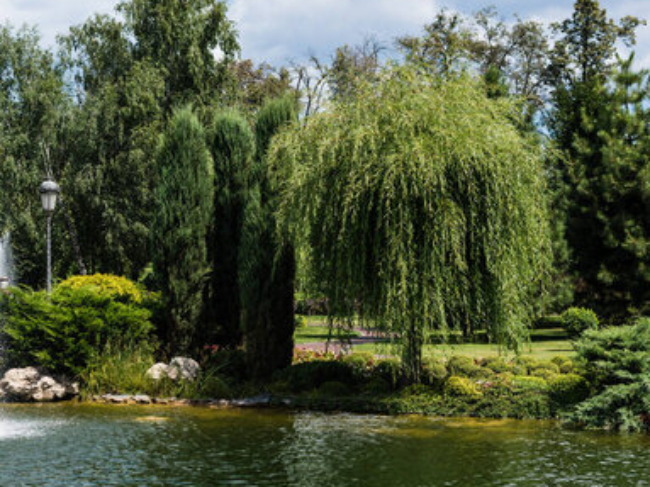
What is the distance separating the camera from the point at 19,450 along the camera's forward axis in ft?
41.2

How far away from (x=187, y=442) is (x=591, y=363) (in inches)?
303

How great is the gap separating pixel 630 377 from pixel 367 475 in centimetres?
654

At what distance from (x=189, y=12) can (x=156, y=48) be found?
185 centimetres

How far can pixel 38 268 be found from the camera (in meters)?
36.1

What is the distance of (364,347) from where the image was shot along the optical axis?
2617 cm

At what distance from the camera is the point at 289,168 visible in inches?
753

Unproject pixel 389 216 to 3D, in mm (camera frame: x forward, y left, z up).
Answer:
(16695, -1154, 490)

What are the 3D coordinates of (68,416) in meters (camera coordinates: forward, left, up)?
(16.27, 4.62, -3.13)

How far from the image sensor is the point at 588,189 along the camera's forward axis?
28.2 m

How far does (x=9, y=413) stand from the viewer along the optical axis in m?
16.7

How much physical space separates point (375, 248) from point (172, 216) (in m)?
5.72

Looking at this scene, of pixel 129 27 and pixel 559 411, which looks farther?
pixel 129 27

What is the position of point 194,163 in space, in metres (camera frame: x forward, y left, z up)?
(20.58, 2.95, 1.80)

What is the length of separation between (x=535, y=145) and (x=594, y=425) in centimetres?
611

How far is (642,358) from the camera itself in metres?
16.3

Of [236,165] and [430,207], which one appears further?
[236,165]

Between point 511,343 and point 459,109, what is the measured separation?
14.9 feet

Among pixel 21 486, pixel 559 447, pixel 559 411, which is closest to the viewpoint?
pixel 21 486

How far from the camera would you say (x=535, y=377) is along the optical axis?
1851 cm

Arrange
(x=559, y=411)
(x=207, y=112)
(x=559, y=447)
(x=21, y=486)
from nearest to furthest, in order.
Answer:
(x=21, y=486) → (x=559, y=447) → (x=559, y=411) → (x=207, y=112)

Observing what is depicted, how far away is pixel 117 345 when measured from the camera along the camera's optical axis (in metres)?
19.5

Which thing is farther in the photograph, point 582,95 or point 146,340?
point 582,95
